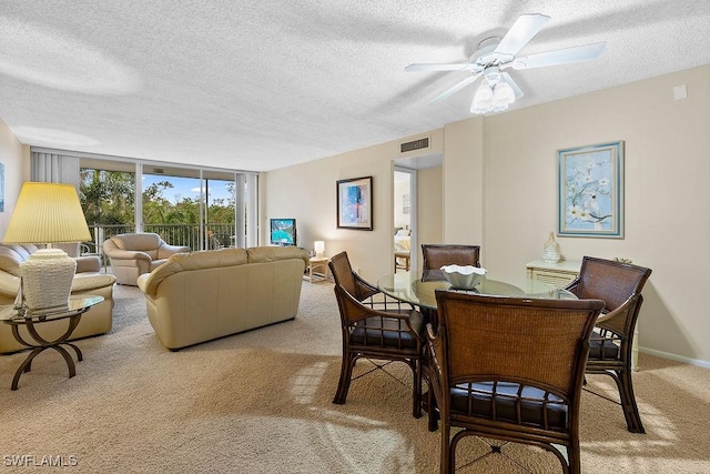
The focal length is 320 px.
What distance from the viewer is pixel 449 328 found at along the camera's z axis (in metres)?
1.16

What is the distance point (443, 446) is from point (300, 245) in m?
5.76

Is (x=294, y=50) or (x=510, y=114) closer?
(x=294, y=50)

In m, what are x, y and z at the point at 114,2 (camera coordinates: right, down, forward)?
(-1.33, -1.30, 1.78)

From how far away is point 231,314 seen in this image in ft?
10.1

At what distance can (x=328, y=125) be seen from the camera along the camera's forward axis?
4109 mm

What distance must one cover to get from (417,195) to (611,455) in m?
5.19

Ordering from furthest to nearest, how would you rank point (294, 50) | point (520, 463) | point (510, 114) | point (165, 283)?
point (510, 114), point (165, 283), point (294, 50), point (520, 463)

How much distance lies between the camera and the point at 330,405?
6.52 ft

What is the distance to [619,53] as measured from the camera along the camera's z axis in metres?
2.34

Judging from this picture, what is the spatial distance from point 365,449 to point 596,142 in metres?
3.26

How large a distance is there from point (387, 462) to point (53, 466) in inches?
61.3

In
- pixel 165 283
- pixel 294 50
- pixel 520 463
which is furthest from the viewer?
pixel 165 283

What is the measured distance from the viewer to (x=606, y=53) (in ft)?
7.73

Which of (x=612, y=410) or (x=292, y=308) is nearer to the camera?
(x=612, y=410)

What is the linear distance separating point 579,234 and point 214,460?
3452mm

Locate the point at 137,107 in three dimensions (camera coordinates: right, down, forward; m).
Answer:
(-2.32, -1.38, 3.41)

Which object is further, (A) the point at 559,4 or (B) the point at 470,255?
(B) the point at 470,255

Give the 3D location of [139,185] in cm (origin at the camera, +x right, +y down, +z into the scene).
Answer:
(-429, -102, 639)

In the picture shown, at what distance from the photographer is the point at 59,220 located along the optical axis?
7.24 feet

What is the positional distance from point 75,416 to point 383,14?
2.95 m

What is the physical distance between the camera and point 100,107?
3.40 meters

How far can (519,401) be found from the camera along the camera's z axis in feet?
3.84
